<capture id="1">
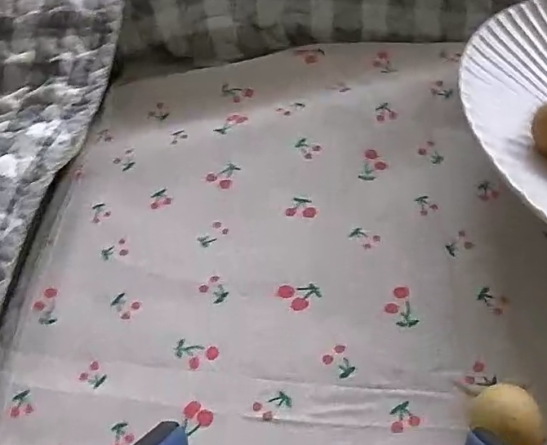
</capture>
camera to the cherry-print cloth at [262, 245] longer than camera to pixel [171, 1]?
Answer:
nope
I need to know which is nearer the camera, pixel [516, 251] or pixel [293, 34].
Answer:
pixel [516, 251]
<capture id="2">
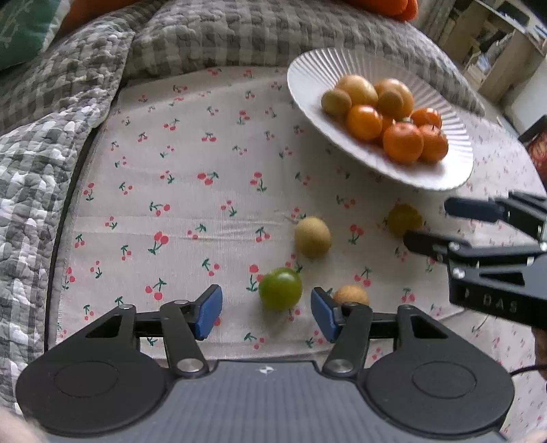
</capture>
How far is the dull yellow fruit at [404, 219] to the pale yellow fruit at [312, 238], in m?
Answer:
approx. 0.081 meters
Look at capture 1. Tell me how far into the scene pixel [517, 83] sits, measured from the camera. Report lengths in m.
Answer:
approx. 0.266 meters
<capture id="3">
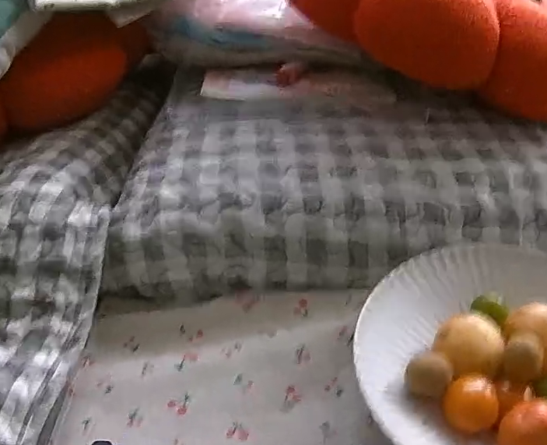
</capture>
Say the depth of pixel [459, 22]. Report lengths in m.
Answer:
approx. 0.454 meters
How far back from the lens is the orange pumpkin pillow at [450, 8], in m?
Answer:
approx. 0.453 meters
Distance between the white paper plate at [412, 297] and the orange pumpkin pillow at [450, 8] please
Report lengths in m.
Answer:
approx. 0.250 meters
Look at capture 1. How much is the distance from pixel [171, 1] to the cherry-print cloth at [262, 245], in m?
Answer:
approx. 0.162 meters
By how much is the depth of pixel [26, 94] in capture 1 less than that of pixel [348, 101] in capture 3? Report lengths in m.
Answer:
0.238 meters
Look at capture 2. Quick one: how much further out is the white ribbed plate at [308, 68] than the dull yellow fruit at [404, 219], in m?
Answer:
approx. 0.040 meters
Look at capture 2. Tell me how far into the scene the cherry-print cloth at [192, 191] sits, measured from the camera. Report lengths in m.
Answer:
approx. 0.197 meters
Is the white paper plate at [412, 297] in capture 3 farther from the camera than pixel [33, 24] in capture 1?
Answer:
yep
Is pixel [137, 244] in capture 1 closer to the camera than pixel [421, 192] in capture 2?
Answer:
nope
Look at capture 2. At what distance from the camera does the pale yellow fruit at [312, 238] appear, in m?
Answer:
approx. 0.170 meters
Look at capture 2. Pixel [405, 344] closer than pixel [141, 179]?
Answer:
yep
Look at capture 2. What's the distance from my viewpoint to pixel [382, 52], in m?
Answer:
approx. 0.257 meters
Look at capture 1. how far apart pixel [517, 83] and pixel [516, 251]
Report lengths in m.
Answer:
approx. 0.083 meters
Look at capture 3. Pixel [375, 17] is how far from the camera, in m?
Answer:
approx. 0.472 meters
